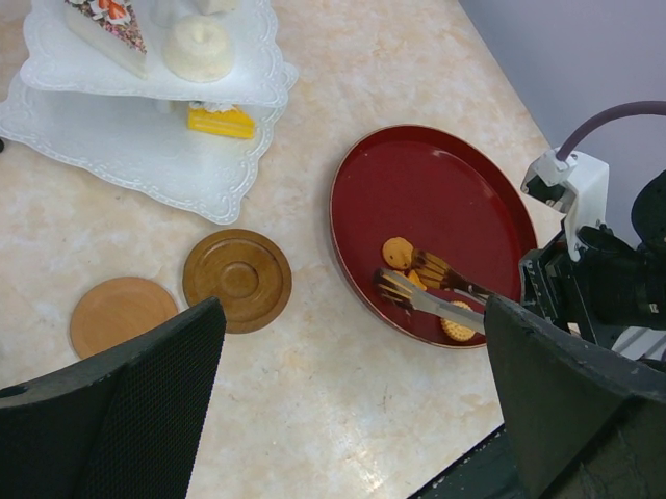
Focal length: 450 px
I need to move sideways to line up with the cake slice located at 121,42, and the move is 7.0 in to the left.
The forward offset of the cake slice located at 121,42 from the gripper's fingertips along the approach axis is 10.1 in.
